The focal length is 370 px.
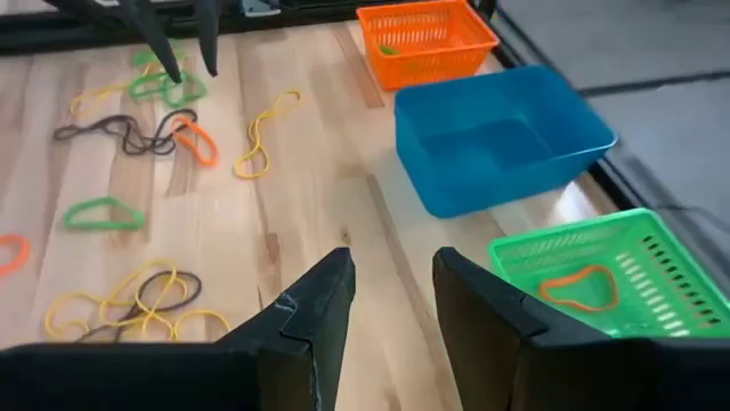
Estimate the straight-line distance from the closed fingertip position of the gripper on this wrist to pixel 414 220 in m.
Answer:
0.250

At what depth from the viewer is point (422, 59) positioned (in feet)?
1.414

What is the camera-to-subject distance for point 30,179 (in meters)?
0.364

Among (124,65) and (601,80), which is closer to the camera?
(124,65)

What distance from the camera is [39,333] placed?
11.06 inches

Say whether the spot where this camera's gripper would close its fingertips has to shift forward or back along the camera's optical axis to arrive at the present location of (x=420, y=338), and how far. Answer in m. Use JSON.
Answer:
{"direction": "forward", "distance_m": 0.183}

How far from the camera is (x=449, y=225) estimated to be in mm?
355

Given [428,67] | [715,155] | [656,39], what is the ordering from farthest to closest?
[656,39], [715,155], [428,67]

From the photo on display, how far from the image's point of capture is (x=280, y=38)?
527mm

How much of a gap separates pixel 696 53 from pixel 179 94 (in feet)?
9.232

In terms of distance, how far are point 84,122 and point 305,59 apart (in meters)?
0.270

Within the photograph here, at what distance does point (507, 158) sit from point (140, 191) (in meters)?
0.381

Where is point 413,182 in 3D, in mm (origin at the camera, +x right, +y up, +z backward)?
(51, 20, -380)

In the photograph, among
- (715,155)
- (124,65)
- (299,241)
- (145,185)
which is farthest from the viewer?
(715,155)

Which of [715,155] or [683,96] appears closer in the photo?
[715,155]

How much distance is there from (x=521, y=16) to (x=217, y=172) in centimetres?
247.2

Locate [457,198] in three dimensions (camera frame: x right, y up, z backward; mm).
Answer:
(84, 3, -329)

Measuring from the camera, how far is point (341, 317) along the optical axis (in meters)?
0.084

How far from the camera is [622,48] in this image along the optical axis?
211.4 cm

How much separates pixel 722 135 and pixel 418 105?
209.9cm

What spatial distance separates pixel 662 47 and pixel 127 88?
108.19 inches

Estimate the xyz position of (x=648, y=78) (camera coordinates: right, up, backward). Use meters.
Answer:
(1.521, 0.656, -1.957)

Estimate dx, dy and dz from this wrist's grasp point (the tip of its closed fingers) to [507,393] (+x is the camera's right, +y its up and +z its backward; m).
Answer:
(0.015, -0.016, 0.043)

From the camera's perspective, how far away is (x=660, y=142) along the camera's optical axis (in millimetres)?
1668

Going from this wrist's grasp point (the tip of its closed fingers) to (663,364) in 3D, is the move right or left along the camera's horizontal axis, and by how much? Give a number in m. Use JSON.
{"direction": "right", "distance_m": 0.019}

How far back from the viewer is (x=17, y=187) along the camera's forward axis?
0.358m

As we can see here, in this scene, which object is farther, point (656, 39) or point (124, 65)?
point (656, 39)
